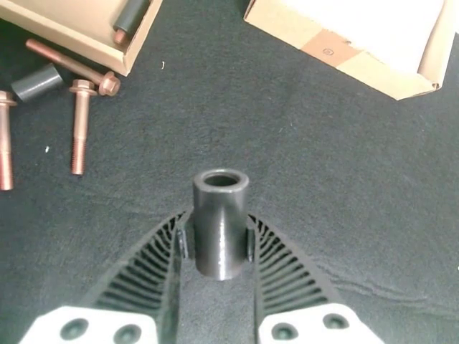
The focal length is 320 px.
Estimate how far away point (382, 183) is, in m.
0.336
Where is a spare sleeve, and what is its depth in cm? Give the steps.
Position in the image: (37, 82)
Edge pixels: (15, 95), (58, 73)
Size in the image = sqrt((58 - 15)**2 + (95 - 73)**2) = 48 px
Actual size ~ 3.4 cm
Depth = focal length * actual size / size in the image = 320 * 3.4 / 48 = 22.7 cm
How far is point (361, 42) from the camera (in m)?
0.278
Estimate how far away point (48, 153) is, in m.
0.259
